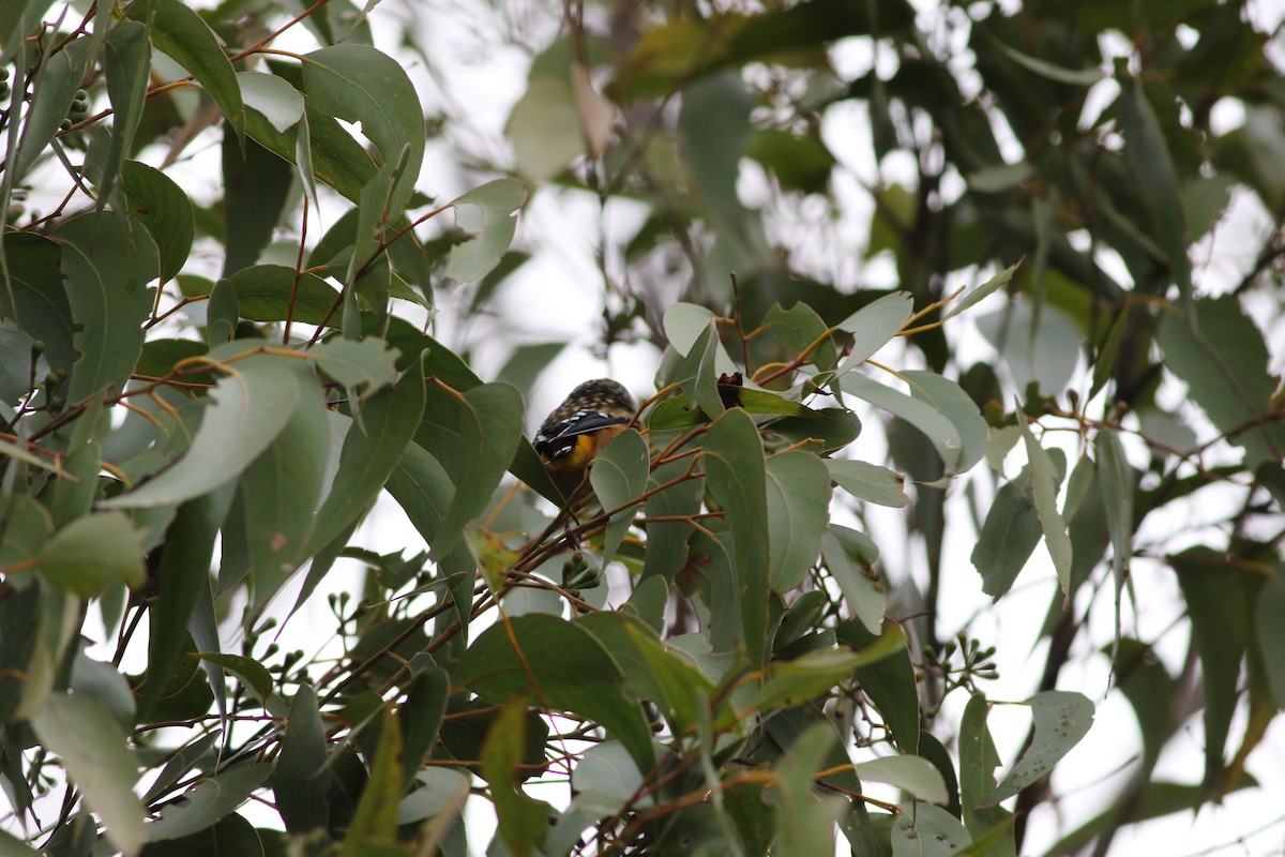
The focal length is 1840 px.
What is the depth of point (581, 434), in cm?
114.3
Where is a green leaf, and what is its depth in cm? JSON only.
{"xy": [741, 516], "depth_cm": 83.5}
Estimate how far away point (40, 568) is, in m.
0.718
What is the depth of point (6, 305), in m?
0.891
